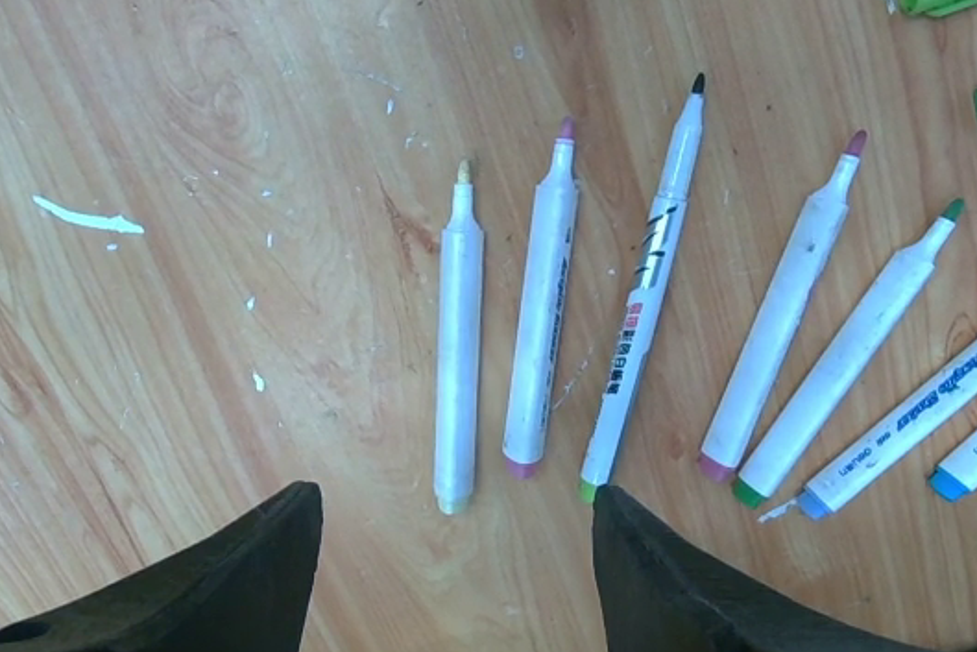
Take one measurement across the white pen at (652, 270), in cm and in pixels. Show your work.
Physical span ≈ 13.3 cm
Edges: (592, 501), (704, 76)
Span in pixels = √((704 - 592)² + (501 - 76)²) = 440 px
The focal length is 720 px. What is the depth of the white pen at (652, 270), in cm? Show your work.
Distance = focal length · physical span / span in pixels = 720 · 13.3 / 440 = 21.8 cm
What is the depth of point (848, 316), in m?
0.23
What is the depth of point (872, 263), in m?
0.22
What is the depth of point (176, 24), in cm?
20.3
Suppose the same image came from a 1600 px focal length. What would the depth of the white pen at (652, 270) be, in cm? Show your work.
Distance = focal length · physical span / span in pixels = 1600 · 13.3 / 440 = 48.4 cm
